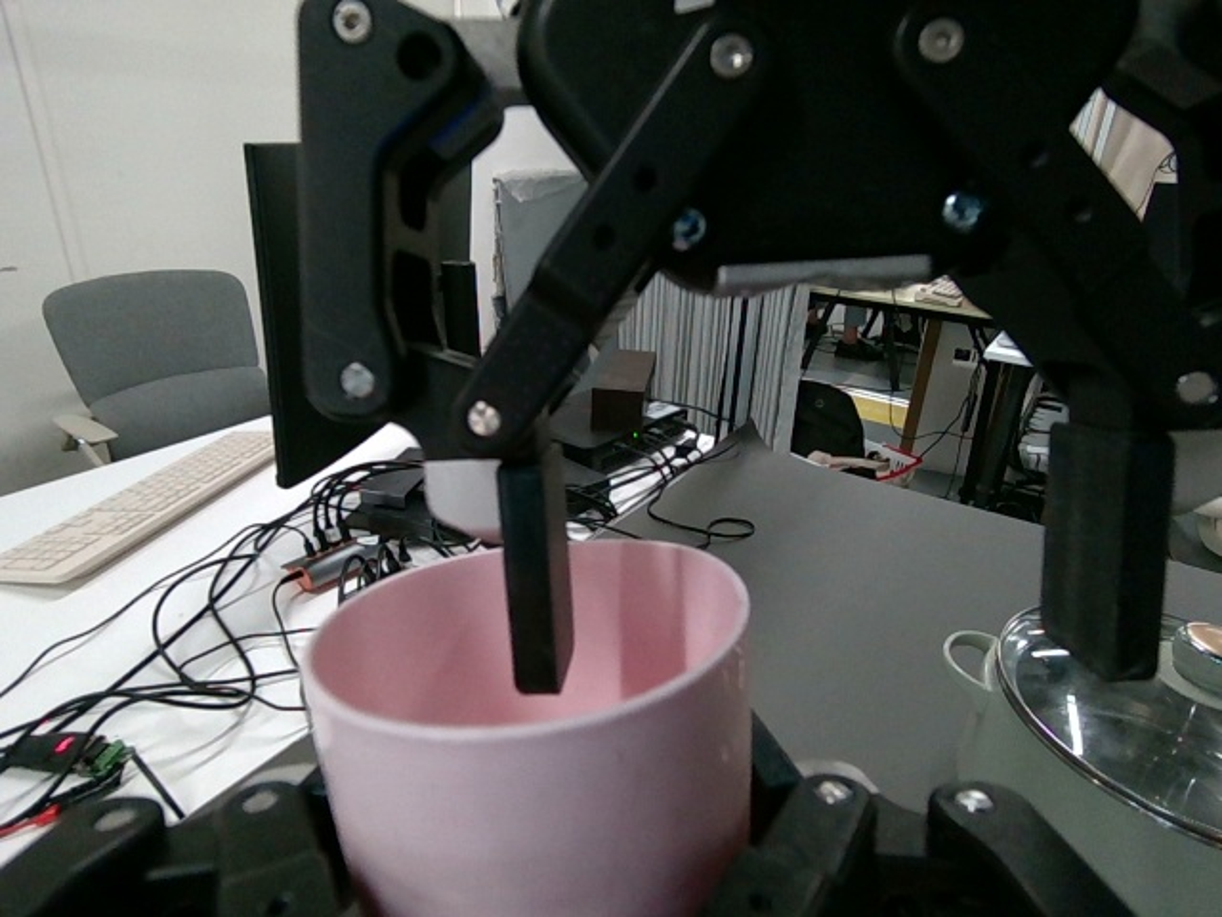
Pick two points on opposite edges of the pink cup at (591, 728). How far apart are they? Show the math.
True size ≈ 6.2 cm
Edges: (312, 728), (749, 728)
Apparent size = 749 - 312 = 437 px
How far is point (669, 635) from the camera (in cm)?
13.8
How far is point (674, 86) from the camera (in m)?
0.102
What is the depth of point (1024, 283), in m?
0.117
